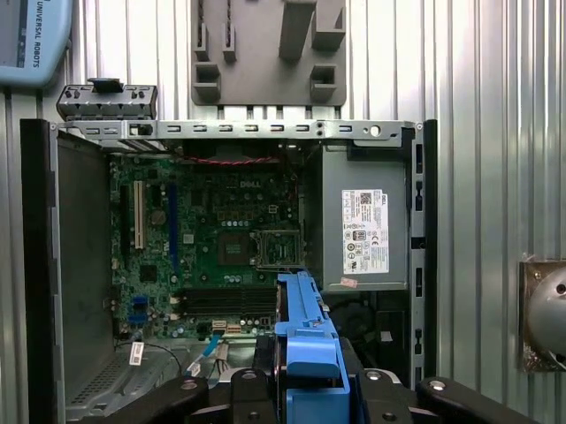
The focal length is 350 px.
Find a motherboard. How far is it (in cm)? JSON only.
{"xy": [222, 239], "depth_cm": 45.5}
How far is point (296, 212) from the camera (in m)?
0.459
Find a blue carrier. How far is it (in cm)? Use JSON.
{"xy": [305, 339], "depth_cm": 12.5}
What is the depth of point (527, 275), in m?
0.490
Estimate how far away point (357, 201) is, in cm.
32.2
